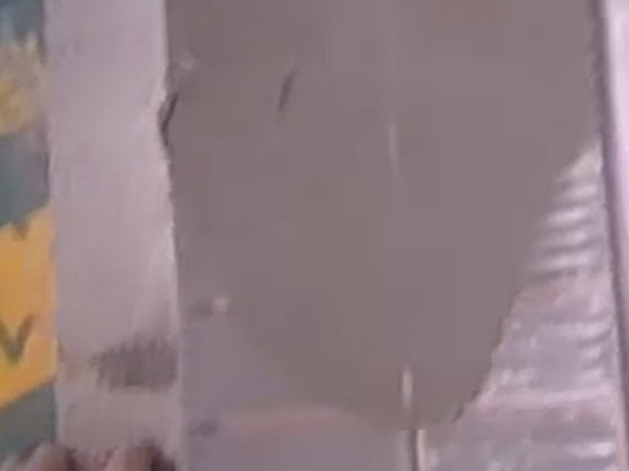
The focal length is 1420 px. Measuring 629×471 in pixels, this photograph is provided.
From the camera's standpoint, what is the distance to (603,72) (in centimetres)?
61.5

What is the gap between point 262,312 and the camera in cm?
60.0

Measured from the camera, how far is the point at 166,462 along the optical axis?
59.9 centimetres

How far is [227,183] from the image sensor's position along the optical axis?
1.984 ft

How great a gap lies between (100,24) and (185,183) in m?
0.080

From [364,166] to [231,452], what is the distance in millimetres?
132

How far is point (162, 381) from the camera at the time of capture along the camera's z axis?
1.981 feet

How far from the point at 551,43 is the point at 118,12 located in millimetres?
187

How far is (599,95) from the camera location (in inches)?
24.07

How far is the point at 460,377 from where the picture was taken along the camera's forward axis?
596 mm

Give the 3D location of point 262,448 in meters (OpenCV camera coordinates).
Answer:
(-0.022, 0.089, 0.598)

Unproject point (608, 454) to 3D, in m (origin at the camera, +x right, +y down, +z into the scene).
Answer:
(0.123, 0.092, 0.591)

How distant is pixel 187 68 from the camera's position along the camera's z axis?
609 millimetres

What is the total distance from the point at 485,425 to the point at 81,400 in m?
0.170

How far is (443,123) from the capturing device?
1.974ft

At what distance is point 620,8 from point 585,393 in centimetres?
16.7

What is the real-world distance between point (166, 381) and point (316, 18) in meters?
0.166

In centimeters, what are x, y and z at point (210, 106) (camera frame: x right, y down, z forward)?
(-4.4, -5.5, 60.7)
